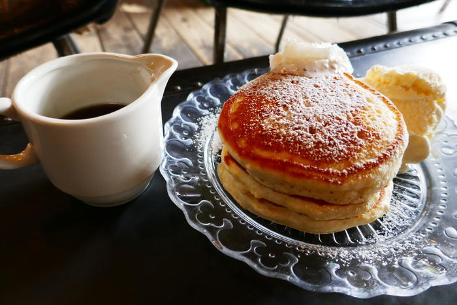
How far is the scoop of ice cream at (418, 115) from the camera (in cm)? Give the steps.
Edge pixels: (402, 66), (402, 172)
Actual size ≈ 6.7 cm
Size in the image = 172 - 66 = 106 px
Focal length ≈ 430 px
Distance from the camera = focal length · actual size / size in the image = 430 · 6.7 / 106 = 27.2 cm
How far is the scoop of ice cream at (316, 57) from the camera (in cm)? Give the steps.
Edge pixels: (268, 56), (351, 63)
Actual size ≈ 5.3 cm
Size in the image = √((351 - 268)² + (63 - 56)²) = 83 px
Distance from the camera = focal length · actual size / size in the image = 430 · 5.3 / 83 = 27.5 cm
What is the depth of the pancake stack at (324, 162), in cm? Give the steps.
Edge pixels: (219, 136), (409, 136)
Actual size ≈ 10.1 cm
Size in the image = 409 - 219 = 190 px
Distance from the camera = focal length · actual size / size in the image = 430 · 10.1 / 190 = 22.9 cm
